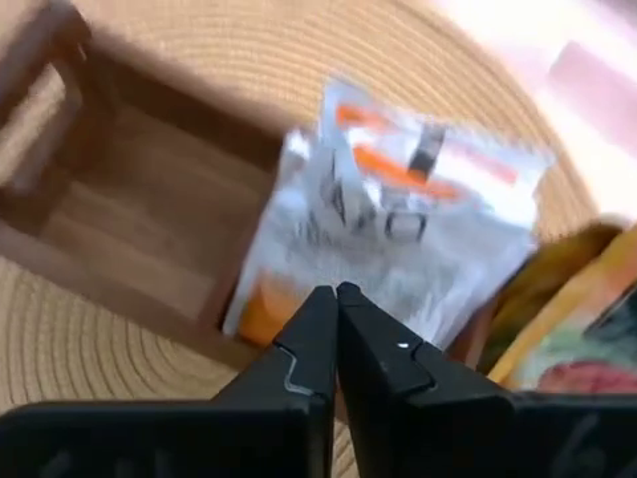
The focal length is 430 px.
- distance from camera to the spot at pixel (x=29, y=199)?
A) 6.5 in
B) 29.5 in
C) 13.9 in
- A
- Need depth of the spot at pixel (x=550, y=205) from the camera.
A) 2.1 in
B) 5.1 in
C) 3.3 in
D) 7.8 in
- D
- How much distance separates the camera from the spot at pixel (x=478, y=108)?
A) 29.5 in
B) 8.0 in
C) 15.4 in
D) 4.2 in
- B
- What's the distance to the spot at pixel (x=197, y=202) from the camera position?
A) 4.1 in
B) 7.1 in
- B
- When you look at this picture and think about how far things are from the camera, which would you say is nearer, the spot at pixel (x=443, y=121) or the spot at pixel (x=295, y=384)?
A) the spot at pixel (x=443, y=121)
B) the spot at pixel (x=295, y=384)
- B
- What depth does the camera see the spot at pixel (x=609, y=108) at?
A) 8.4 in
B) 16.5 in
C) 4.3 in
- A
- What's the spatial distance between the spot at pixel (x=29, y=199) and the spot at pixel (x=443, y=121)?
A) 12.8 in
B) 7.1 in
C) 23.0 in
D) 41.5 in
- B
